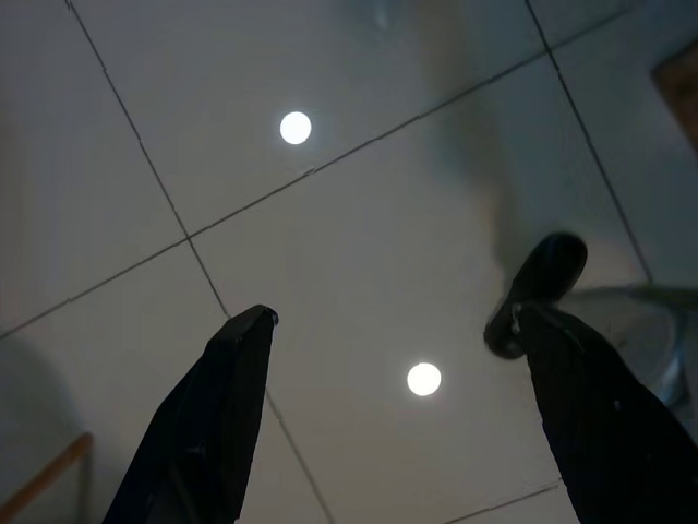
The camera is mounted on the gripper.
What is the depth value of the point at (494,360)?
a: 15 centimetres b: 64 centimetres c: 31 centimetres
b
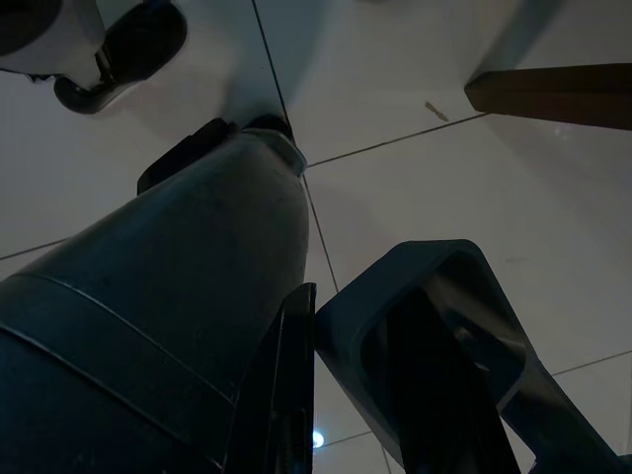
What is the depth value of the point at (373,334)?
a: 9 centimetres b: 6 centimetres
a
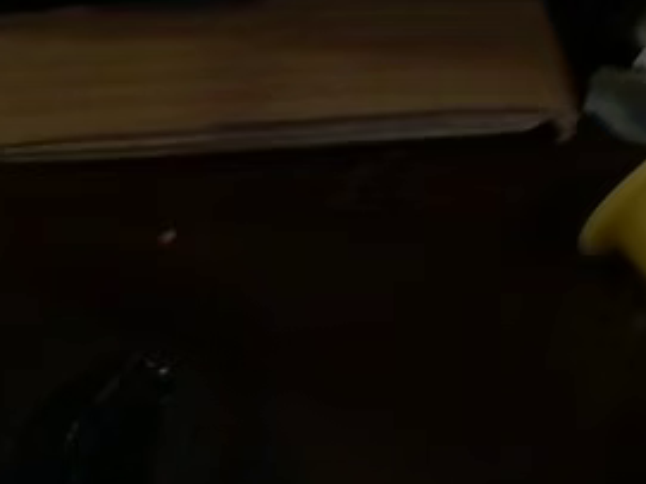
What is the depth value of the point at (566,170)?
a: 18 centimetres b: 12 centimetres
a
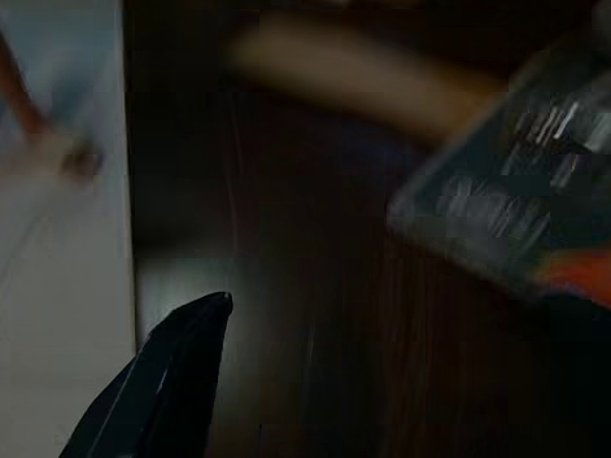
What is the depth value of the point at (427,90)?
a: 23 centimetres b: 39 centimetres
a
